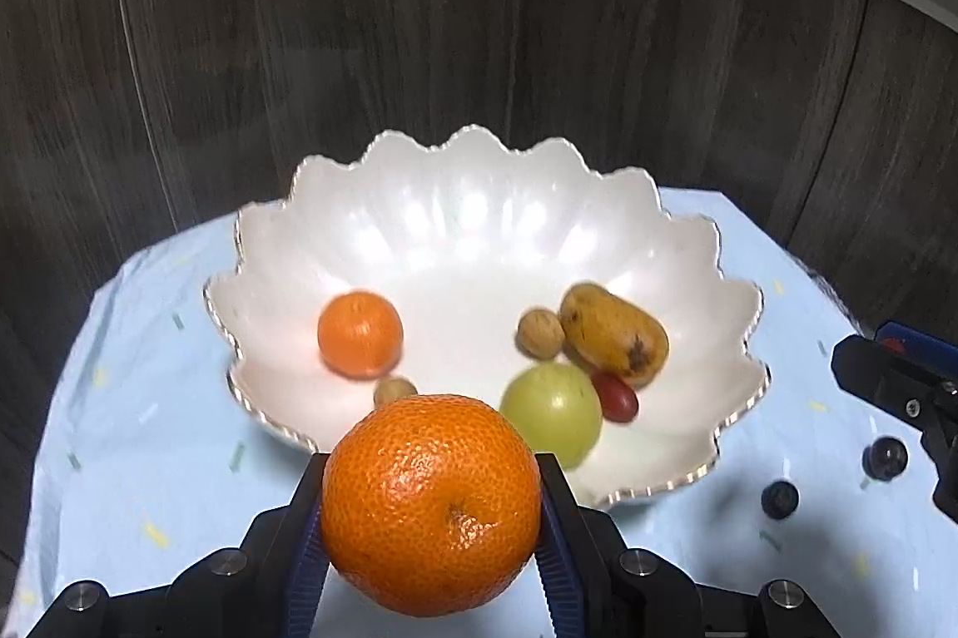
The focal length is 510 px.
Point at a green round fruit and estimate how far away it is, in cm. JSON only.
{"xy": [551, 403], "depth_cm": 21.0}
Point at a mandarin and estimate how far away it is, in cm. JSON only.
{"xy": [430, 489], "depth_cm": 8.8}
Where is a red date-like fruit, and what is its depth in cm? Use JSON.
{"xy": [620, 403], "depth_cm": 24.3}
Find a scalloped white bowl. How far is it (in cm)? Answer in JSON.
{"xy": [468, 229], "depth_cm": 34.8}
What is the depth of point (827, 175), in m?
0.351
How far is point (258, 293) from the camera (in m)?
0.256
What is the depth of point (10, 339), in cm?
34.1
